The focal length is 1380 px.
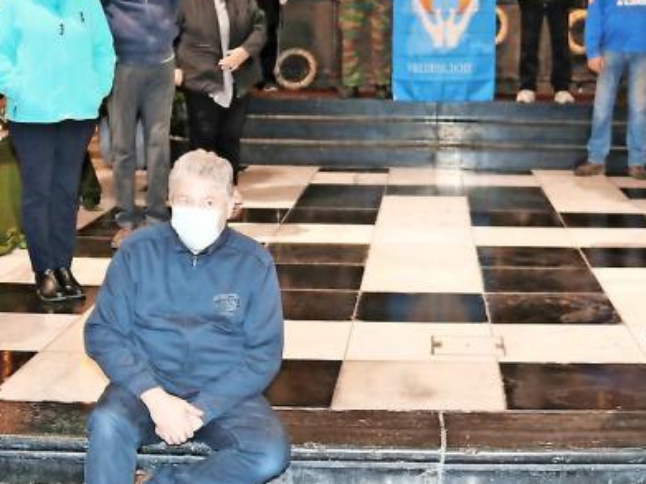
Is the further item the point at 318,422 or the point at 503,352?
the point at 503,352

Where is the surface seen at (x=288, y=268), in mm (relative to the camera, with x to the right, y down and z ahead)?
(-170, 131, 6902)

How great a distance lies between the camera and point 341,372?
16.5 feet

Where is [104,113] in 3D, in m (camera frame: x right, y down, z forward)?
(-1.24, -0.74, 8.02)

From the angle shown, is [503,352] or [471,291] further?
[471,291]

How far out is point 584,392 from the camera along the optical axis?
15.7ft

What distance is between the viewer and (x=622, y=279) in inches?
260

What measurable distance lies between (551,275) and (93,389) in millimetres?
2690

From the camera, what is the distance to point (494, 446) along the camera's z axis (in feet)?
13.7

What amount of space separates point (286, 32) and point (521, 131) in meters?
2.51

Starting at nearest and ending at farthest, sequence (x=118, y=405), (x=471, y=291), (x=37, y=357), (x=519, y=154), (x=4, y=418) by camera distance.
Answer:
(x=118, y=405) < (x=4, y=418) < (x=37, y=357) < (x=471, y=291) < (x=519, y=154)

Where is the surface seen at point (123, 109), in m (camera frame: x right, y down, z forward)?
(-1.02, -0.68, 7.17)

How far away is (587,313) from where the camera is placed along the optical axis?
5.94m

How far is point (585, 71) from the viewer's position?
1251cm

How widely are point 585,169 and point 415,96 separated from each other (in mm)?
1945

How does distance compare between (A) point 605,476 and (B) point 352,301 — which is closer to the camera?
(A) point 605,476

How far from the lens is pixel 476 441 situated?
165 inches

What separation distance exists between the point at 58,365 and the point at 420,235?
3.10 meters

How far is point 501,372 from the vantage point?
16.5 ft

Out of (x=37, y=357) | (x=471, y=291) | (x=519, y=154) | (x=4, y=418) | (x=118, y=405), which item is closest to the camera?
(x=118, y=405)

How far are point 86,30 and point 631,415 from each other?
306cm

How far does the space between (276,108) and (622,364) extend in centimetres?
679

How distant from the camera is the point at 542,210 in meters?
8.69
